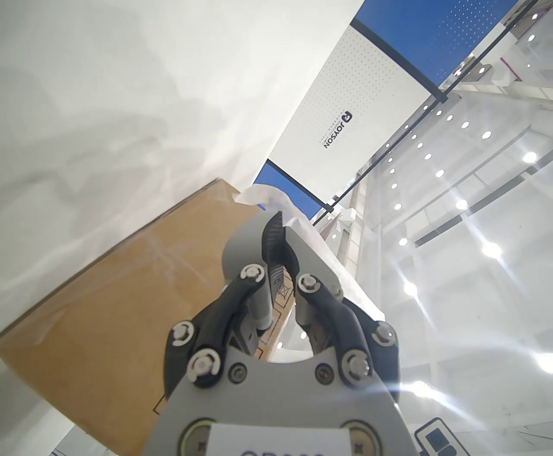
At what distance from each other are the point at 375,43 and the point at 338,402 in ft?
7.672

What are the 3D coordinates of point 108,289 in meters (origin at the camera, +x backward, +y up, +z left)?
(-0.145, -0.045, 0.128)

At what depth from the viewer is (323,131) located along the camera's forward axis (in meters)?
2.139

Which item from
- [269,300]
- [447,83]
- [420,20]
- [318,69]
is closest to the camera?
[269,300]

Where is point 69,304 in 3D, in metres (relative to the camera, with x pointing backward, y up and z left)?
(-0.130, -0.052, 0.144)

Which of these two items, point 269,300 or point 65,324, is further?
point 65,324

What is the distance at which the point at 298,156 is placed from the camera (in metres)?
2.378

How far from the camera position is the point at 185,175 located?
188mm

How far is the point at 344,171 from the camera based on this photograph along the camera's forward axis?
7.522 ft

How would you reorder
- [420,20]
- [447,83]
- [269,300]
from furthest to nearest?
[447,83] > [420,20] > [269,300]

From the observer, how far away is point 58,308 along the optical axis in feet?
0.413

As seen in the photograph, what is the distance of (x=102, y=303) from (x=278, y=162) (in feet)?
8.295

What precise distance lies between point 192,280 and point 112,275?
2.27 inches

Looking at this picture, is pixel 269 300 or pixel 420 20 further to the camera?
pixel 420 20

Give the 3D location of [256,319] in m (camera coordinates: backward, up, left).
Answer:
(-0.095, -0.042, 0.012)

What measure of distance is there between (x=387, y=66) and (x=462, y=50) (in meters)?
0.564

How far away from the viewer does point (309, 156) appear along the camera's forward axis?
2.339m

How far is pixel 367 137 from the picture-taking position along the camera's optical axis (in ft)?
6.641

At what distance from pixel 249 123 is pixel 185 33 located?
0.138 meters

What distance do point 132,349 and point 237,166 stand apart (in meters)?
0.236

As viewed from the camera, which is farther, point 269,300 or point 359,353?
point 269,300

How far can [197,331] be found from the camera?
0.075m

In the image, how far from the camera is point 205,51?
4.46 inches
